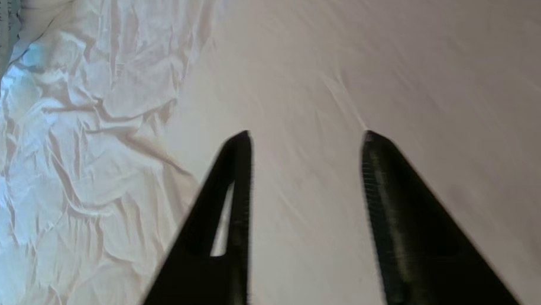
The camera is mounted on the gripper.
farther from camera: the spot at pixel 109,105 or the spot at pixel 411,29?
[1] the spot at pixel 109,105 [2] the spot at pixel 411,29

1

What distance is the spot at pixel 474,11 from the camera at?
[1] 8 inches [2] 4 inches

1

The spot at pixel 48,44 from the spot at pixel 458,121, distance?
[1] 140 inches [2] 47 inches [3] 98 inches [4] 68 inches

2

